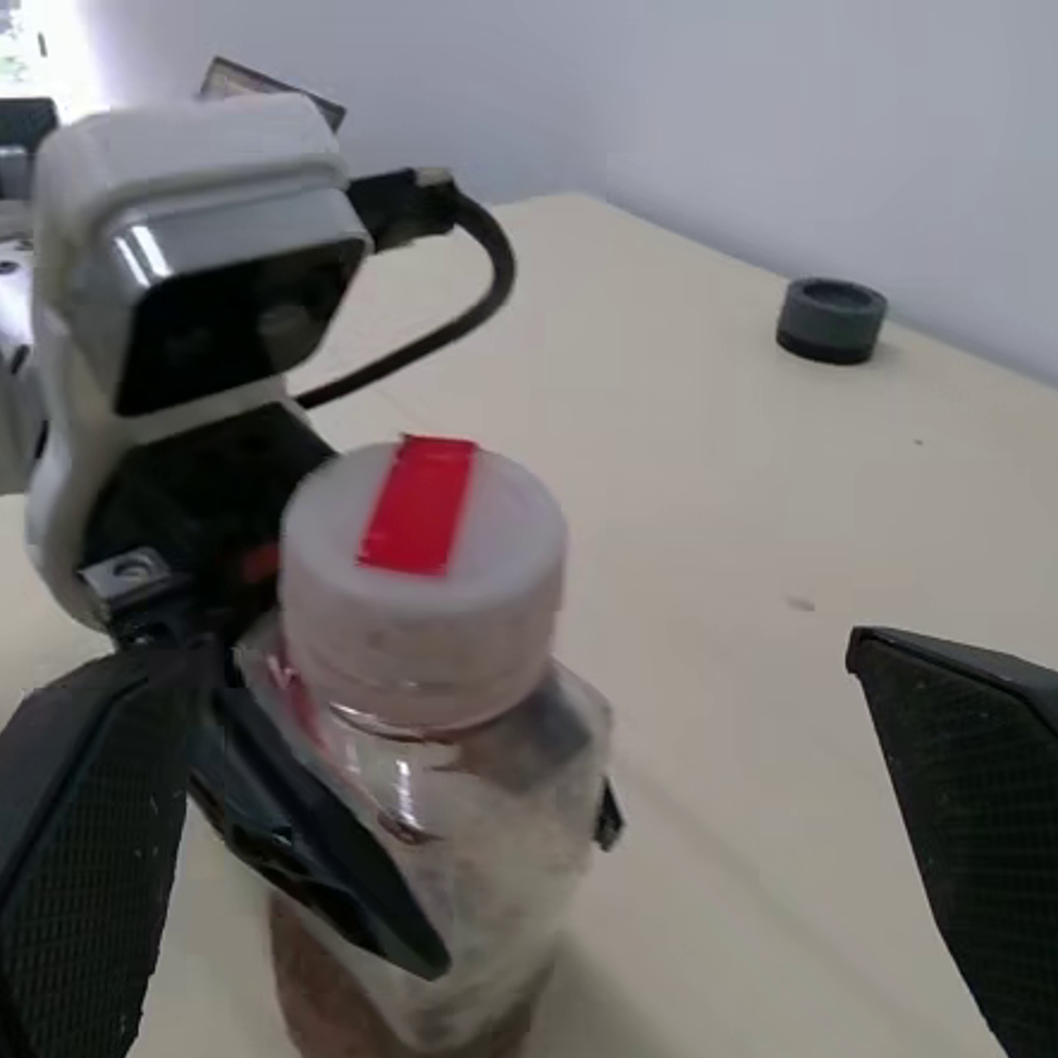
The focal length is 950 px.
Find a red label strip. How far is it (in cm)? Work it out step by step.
Location: (419, 512)
Opposite edges: (380, 494), (461, 515)
Size in the image = sqrt((461 - 380)^2 + (515 - 494)^2) = 84 px
True size ≈ 1.2 cm
Distance = focal length * true size / size in the image = 950 * 1.2 / 84 = 13.6 cm
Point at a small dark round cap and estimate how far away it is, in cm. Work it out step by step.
Location: (832, 321)
Opposite edges: (785, 309), (877, 332)
Size in the image = sqrt((877 - 785)^2 + (332 - 309)^2) = 95 px
True size ≈ 5.9 cm
Distance = focal length * true size / size in the image = 950 * 5.9 / 95 = 59.0 cm
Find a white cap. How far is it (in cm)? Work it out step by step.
Location: (445, 650)
Opposite edges: (283, 577), (559, 598)
Size in the image = sqrt((559 - 283)^2 + (598 - 577)^2) = 277 px
True size ≈ 3.8 cm
Distance = focal length * true size / size in the image = 950 * 3.8 / 277 = 13.0 cm
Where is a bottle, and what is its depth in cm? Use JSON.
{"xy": [402, 669], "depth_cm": 12.7}
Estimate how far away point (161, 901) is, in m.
0.085
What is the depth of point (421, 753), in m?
0.136
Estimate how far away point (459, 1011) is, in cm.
17.2
